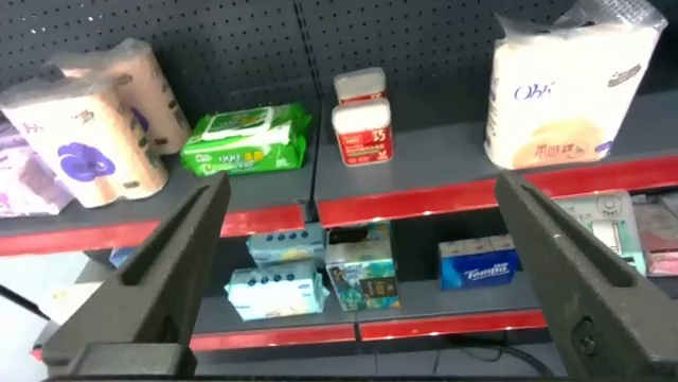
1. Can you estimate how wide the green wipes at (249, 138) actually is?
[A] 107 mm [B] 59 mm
[A] 107 mm
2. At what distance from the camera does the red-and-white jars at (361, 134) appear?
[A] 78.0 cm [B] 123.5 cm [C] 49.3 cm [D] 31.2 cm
[C] 49.3 cm
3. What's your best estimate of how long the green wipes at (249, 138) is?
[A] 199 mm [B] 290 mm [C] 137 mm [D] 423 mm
[A] 199 mm
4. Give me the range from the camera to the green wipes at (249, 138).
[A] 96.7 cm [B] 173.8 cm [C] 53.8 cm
[C] 53.8 cm
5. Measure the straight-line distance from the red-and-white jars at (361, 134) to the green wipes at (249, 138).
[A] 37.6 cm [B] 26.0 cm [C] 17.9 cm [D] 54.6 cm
[C] 17.9 cm
